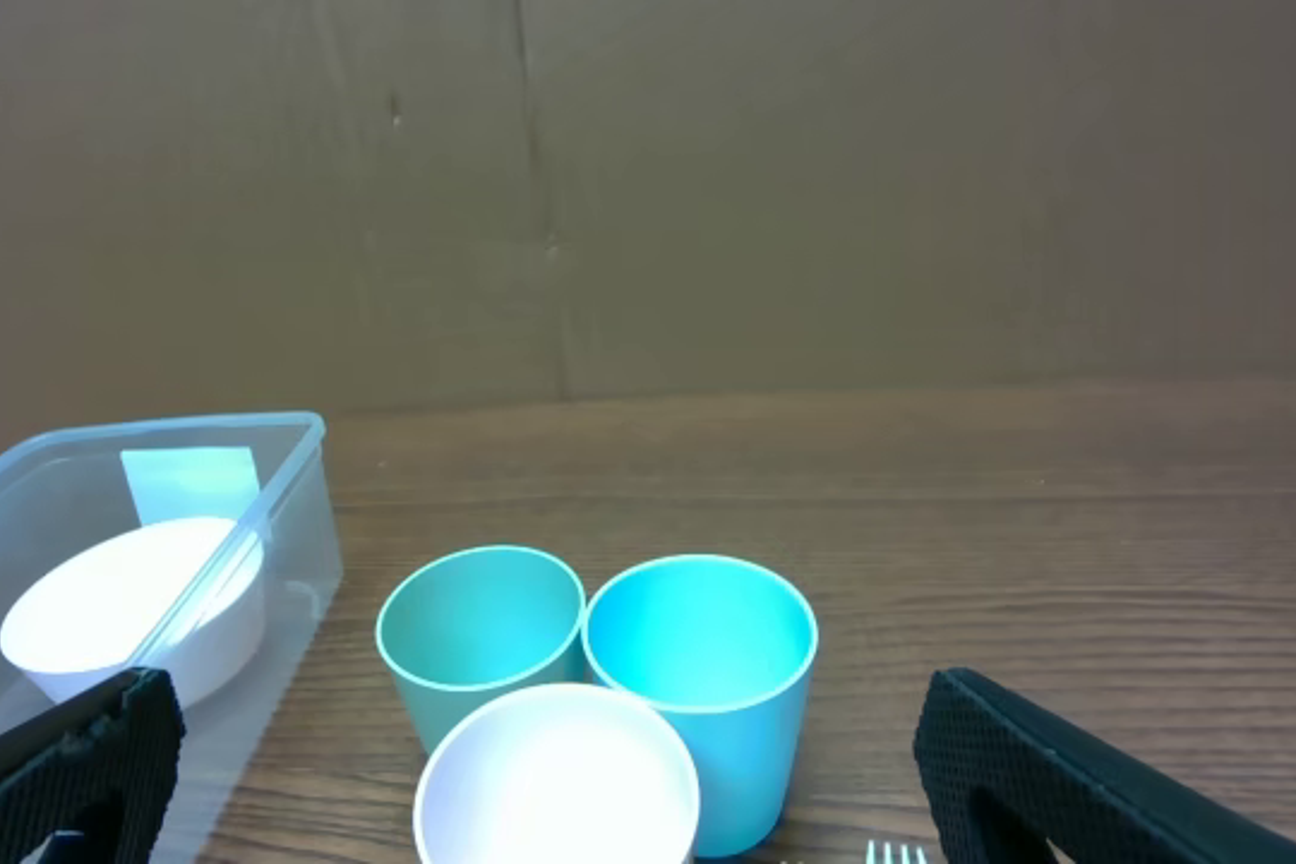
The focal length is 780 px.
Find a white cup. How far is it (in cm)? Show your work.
Location: (558, 776)
Edge pixels: (423, 774), (694, 774)
Size in the image = 694 − 423 = 271 px
Actual size ≈ 7.4 cm
Distance from the camera = focal length × actual size ÷ size in the image = 780 × 7.4 ÷ 271 = 21.3 cm
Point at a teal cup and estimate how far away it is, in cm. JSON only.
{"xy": [702, 622], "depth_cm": 29.5}
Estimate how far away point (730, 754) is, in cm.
23.5
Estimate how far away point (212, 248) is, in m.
0.626
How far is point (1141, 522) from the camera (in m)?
0.408
